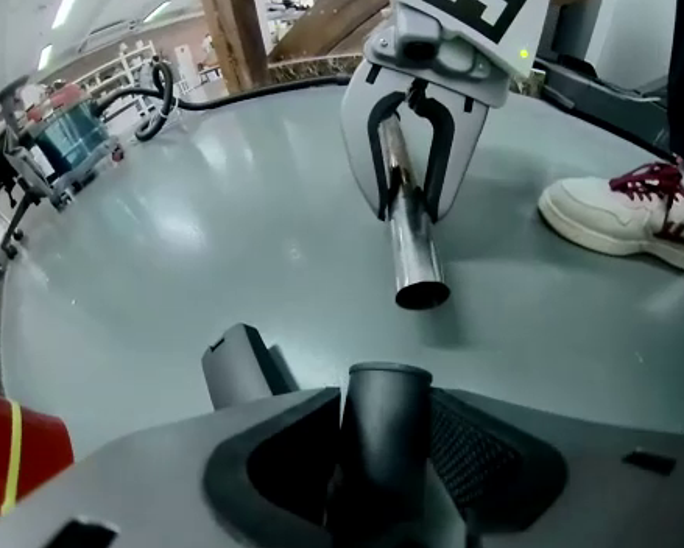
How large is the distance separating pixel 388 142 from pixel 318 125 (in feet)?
1.11

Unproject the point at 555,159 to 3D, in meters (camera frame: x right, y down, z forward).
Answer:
(0.386, -0.222, 0.303)

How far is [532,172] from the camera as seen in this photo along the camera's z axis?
0.28 meters

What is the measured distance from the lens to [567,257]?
183mm

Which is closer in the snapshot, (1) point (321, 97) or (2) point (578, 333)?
(2) point (578, 333)

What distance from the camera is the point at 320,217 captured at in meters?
0.28

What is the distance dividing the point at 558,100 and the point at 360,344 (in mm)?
992

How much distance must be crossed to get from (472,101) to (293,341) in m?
0.23

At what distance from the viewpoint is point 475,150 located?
33.3cm

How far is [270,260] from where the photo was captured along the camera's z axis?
246 mm

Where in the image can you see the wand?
(419,291)

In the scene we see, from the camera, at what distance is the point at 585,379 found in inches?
4.54

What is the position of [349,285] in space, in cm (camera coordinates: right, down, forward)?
(0.7, 1.0, 21.0)

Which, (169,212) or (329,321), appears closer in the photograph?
(329,321)

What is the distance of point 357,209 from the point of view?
27.3 cm

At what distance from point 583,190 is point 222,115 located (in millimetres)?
1079

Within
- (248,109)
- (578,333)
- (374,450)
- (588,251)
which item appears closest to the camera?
(374,450)

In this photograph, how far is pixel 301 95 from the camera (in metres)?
0.74
